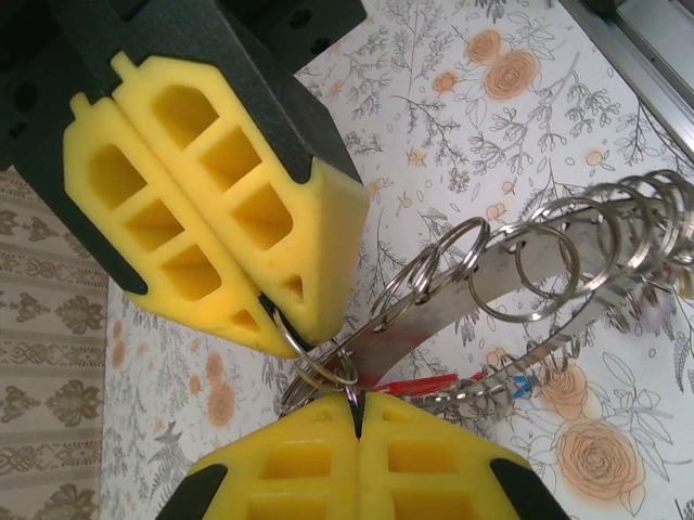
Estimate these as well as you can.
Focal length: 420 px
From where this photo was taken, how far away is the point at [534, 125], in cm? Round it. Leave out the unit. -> 29
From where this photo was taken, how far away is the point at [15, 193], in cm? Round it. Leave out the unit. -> 69
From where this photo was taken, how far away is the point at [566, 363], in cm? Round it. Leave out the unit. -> 24
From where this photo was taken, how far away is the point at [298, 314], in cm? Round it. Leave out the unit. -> 9
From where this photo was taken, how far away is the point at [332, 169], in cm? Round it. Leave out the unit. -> 8
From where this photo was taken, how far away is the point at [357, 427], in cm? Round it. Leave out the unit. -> 7
